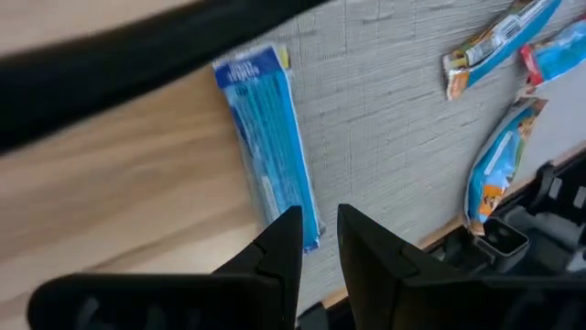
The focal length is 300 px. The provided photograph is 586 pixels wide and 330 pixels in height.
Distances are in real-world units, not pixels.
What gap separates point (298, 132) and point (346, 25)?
6.7cm

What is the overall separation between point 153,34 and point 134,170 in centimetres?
6.7

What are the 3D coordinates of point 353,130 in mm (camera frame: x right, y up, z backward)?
(40, 25, -204)

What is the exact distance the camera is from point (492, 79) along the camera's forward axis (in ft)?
0.813

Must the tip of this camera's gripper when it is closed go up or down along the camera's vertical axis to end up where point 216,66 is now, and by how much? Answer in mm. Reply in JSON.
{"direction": "up", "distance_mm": 68}

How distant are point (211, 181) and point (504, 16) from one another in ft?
0.790

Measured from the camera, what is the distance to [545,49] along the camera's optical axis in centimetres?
25.8

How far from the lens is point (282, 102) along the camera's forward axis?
158mm

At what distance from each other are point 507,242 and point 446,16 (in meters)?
0.250

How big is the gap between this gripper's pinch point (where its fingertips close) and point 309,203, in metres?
0.088

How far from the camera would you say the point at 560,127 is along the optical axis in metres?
0.341

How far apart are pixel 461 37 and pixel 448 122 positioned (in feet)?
0.217

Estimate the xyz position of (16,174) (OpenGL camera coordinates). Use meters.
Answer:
(-0.122, -0.003, -0.129)

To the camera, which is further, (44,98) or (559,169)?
(559,169)

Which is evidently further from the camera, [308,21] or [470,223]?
[470,223]

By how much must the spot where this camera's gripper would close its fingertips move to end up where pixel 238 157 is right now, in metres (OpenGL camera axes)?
(-0.043, 0.025, -0.064)

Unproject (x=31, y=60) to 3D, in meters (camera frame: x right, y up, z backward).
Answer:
(-0.102, 0.041, -0.113)

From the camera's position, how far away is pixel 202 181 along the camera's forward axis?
0.170m

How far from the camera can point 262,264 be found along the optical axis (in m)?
0.064

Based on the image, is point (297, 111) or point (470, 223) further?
point (470, 223)

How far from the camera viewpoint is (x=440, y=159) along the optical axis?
0.262m

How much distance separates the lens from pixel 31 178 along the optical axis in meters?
0.132

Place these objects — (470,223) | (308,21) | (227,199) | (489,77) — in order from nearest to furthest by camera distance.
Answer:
1. (308,21)
2. (227,199)
3. (489,77)
4. (470,223)

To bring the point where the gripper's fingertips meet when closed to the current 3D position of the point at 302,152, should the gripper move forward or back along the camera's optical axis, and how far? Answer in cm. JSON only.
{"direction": "forward", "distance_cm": 6.8}

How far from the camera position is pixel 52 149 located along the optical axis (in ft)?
0.430

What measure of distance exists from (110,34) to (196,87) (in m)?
0.041

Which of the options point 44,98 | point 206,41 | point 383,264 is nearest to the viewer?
point 383,264
